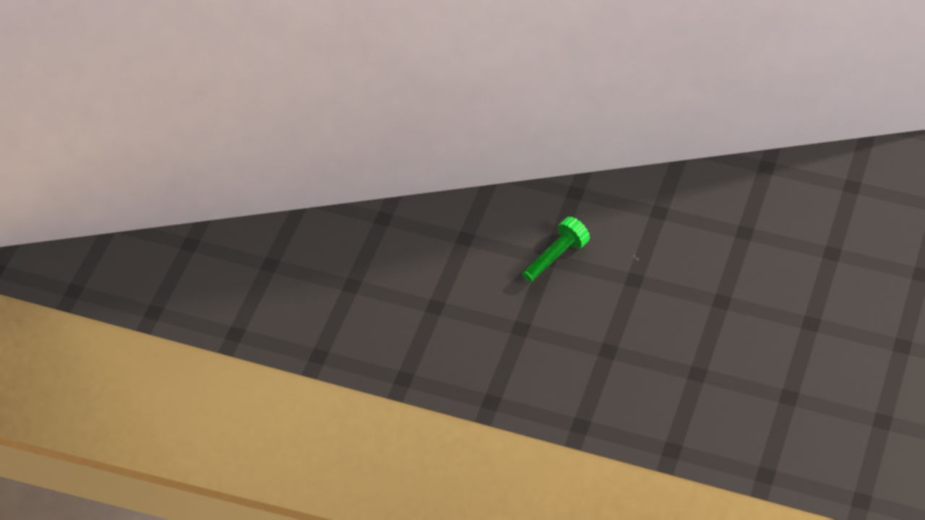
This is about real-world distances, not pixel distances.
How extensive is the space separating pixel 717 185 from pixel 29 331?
267 mm

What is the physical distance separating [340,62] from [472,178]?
0.282 feet

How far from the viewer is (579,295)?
2.384 ft

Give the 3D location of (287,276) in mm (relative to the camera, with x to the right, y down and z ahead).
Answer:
(-66, 6, 739)

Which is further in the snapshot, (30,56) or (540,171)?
(540,171)

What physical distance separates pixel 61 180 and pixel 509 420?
0.625ft

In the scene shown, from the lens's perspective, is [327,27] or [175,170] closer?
[327,27]

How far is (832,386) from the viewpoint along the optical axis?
69.6 cm

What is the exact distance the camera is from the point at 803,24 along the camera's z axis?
0.709 m

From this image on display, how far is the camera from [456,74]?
70.8 cm

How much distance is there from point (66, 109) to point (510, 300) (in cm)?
17.6

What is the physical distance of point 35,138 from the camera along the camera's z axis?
709mm

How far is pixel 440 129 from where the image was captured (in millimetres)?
731

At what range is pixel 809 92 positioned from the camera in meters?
0.739

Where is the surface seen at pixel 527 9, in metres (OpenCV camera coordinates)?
(0.023, -0.088, 0.686)

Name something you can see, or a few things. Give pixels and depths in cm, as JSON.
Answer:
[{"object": "bolt", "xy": [567, 238], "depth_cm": 73.3}]

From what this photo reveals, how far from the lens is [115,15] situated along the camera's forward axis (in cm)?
66.5

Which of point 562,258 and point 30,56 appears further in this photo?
point 562,258
